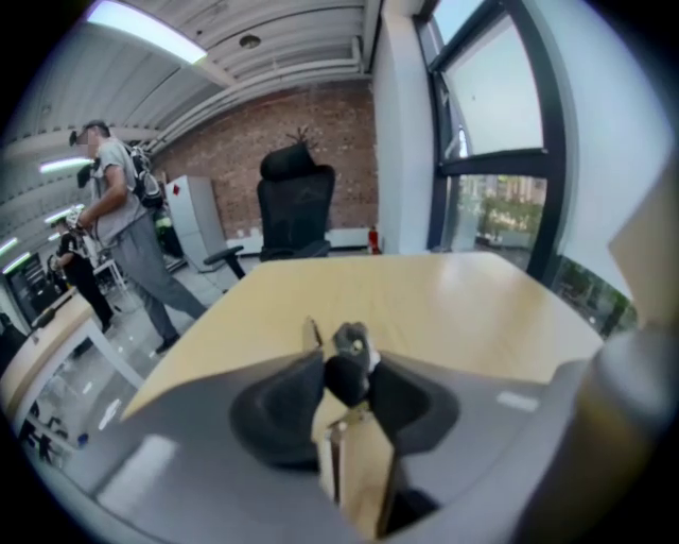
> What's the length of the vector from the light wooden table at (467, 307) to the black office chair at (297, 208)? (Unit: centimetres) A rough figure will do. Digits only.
83
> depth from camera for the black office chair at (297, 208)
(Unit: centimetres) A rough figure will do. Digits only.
80
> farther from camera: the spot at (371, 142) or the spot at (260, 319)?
spot at (371, 142)
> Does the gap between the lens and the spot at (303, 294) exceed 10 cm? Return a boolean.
true
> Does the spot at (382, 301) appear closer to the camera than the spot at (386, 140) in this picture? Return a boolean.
true
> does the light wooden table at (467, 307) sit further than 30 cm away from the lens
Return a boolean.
false
